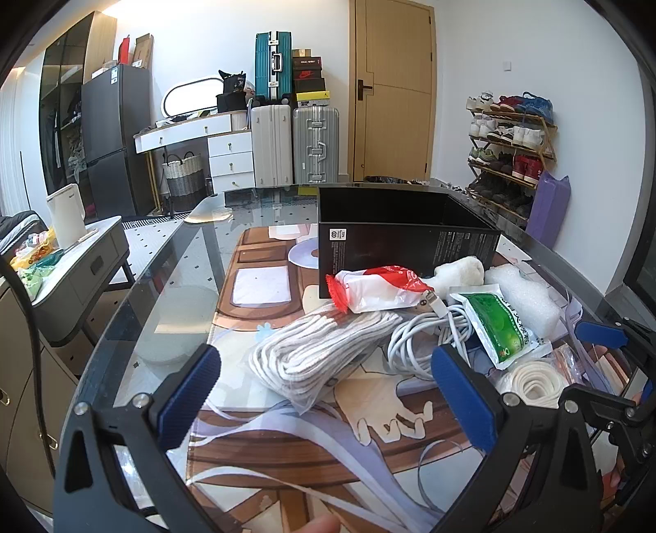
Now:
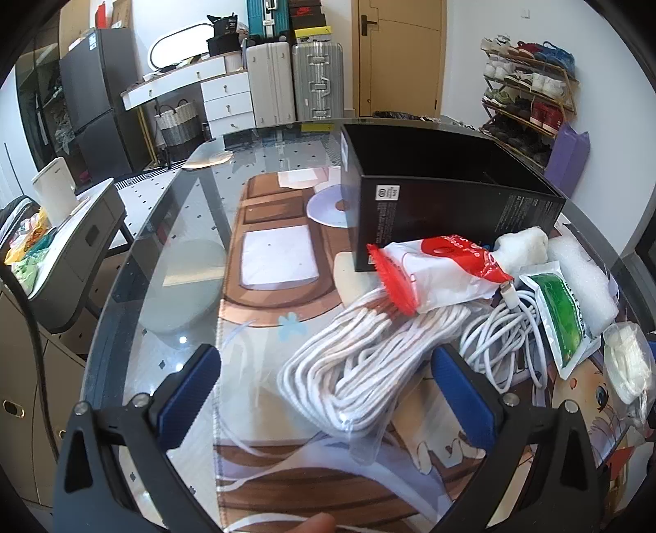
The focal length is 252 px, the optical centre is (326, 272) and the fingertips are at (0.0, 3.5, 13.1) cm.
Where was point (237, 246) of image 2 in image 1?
[230, 278]
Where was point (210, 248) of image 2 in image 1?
[206, 294]
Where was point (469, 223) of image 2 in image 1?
[409, 257]
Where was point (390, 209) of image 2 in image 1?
[341, 247]
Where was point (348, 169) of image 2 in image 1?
[316, 221]
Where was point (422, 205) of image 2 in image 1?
[366, 243]
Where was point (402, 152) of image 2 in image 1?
[363, 209]
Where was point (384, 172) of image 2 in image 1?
[337, 220]
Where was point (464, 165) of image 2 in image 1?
[420, 216]
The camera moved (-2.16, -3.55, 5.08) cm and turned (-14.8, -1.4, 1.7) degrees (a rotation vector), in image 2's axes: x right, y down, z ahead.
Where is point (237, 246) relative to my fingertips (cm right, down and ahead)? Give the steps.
Match in image 1: (230, 278)
Lens distortion: small
Corrected for the turn = (230, 278) rotated by (14.8, 1.4, -1.7) degrees = (234, 215)
Shift in y = 215 - 246 = -31 px
Pixels from centre = 215 - 272 = -57 px
Depth = (focal length * move down - pixels from centre * move ahead) / shift = (252 * (-3.55) - (-57) * 5.08) / (-31) = (-894.6 - (-289.56)) / (-31) = -605.04 / (-31) = 19.5 cm
Right of the camera ~ -7.3 cm
Down from the camera ~ -2.1 cm
From the fingertips = (right, down, depth) - fingertips = (-7.3, -2.1, 19.5) - (0.0, 3.5, 13.1) = (-7.3, -5.6, 6.4) cm
Between the fingers? no
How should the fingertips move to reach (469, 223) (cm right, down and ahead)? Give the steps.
Match in image 1: (409, 257)
Lens distortion: too large to triangulate
Estimated depth ~ 14.6 cm
Right of the camera ~ 9.4 cm
Down from the camera ~ -3.3 cm
From the fingertips = (right, down, depth) - fingertips = (9.4, -3.3, 14.6) - (0.0, 3.5, 13.1) = (9.4, -6.8, 1.5) cm
Between the fingers? no
